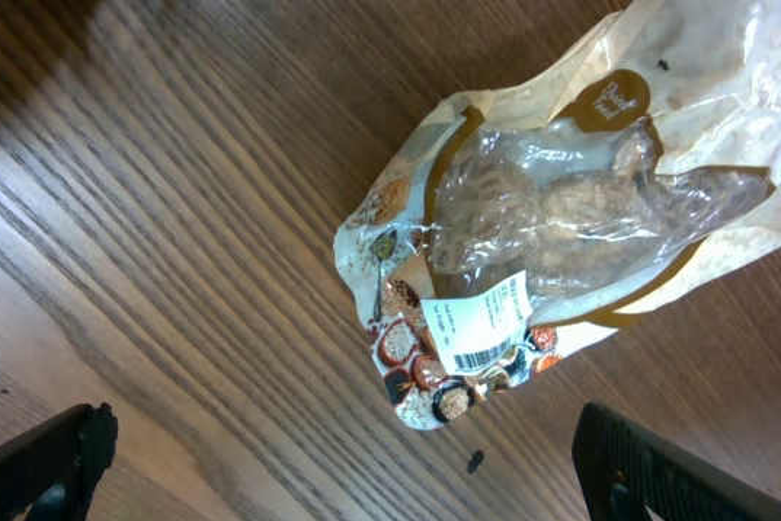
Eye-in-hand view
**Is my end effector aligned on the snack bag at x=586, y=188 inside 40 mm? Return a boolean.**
False

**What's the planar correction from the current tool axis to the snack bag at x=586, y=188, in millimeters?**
Right: 81 mm, up: 26 mm.

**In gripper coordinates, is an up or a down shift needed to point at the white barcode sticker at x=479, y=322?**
Down.

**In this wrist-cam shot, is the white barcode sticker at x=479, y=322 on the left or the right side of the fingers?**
Right.

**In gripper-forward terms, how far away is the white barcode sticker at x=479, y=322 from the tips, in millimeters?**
73 mm.

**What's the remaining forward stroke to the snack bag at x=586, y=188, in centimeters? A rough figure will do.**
8 cm.

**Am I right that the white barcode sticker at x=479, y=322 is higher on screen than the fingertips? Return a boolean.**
True.

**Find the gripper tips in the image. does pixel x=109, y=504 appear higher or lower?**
Lower.

